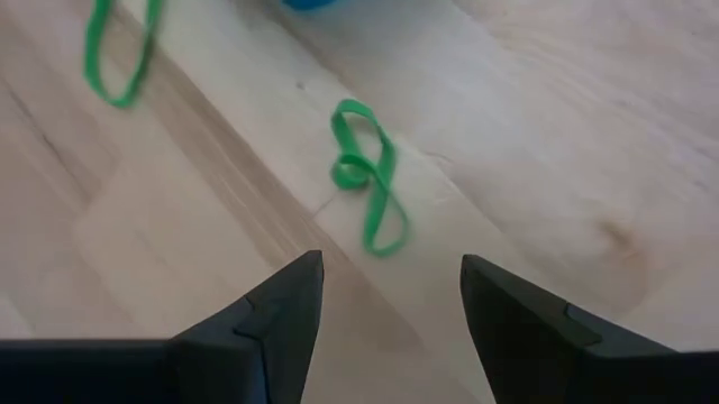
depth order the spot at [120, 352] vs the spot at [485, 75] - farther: spot at [485, 75]
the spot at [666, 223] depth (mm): 115
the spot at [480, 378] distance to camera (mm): 125
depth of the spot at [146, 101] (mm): 161
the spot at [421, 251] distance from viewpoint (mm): 132
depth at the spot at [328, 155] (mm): 141
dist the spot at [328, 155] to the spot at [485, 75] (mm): 64
